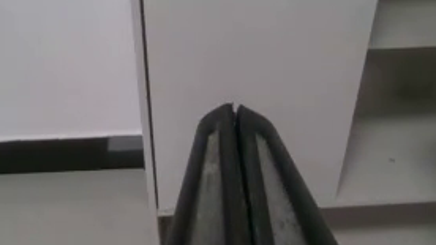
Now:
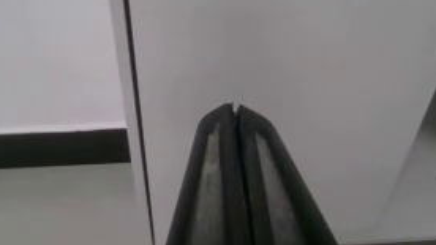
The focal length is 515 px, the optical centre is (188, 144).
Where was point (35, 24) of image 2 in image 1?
[64, 44]
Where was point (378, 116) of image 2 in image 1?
[323, 84]
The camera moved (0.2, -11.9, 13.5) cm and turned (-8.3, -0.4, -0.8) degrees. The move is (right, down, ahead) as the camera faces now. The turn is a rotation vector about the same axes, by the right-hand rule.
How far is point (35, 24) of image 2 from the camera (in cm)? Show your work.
In image 1: (64, 44)
Lens distortion: small
Corrected for the turn = (64, 44) rotated by (8.3, 0.4, 0.8) degrees = (65, -38)
Shift in y = -38 − 24 = -62 px
Pixels from centre = -38 − 144 = -182 px
Depth = (focal length × move down − pixels from centre × move ahead) / shift = (515 × (-11.9) − (-182) × 13.5) / (-62) = (-6128.5 − (-2457)) / (-62) = -3671.5 / (-62) = 59.2 cm
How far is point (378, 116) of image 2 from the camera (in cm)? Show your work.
In image 1: (323, 84)
Lens distortion: small
Corrected for the turn = (323, 84) rotated by (8.3, 0.4, 0.8) degrees = (332, 8)
Shift in y = 8 − 116 = -108 px
Pixels from centre = 8 − 144 = -136 px
Depth = (focal length × move down − pixels from centre × move ahead) / shift = (515 × (-11.9) − (-136) × 13.5) / (-108) = (-6128.5 − (-1836)) / (-108) = -4292.5 / (-108) = 39.7 cm
